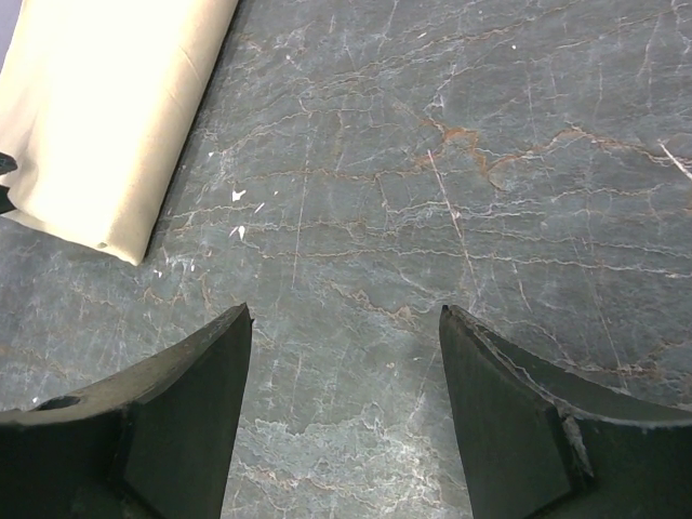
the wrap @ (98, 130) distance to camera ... 0.321 m
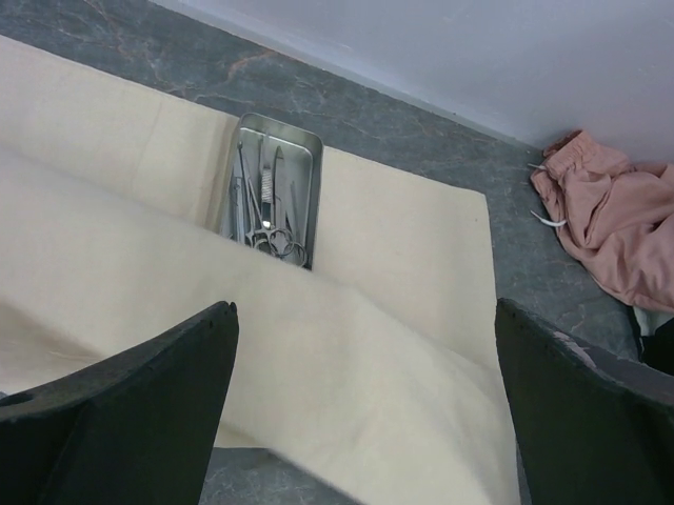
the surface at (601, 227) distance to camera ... 0.654 m
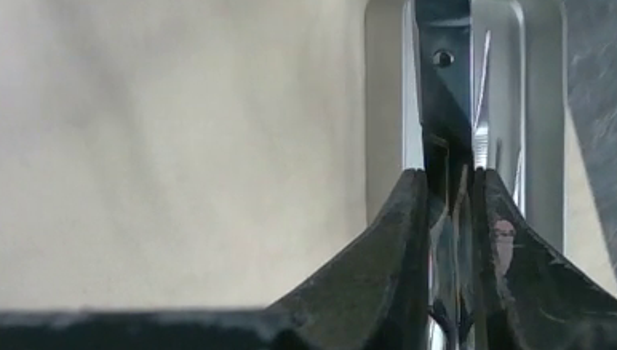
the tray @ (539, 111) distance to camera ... 0.315 m
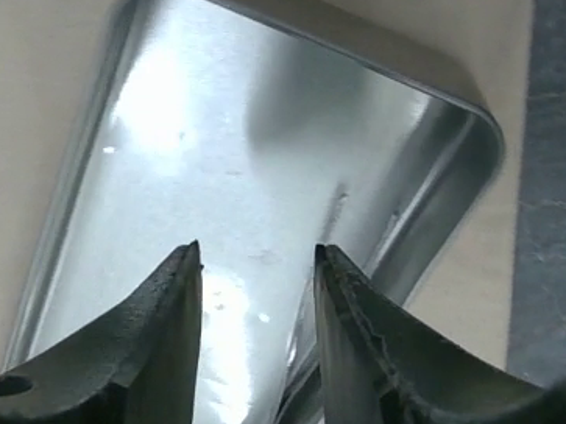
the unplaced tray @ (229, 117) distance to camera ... 0.171 m
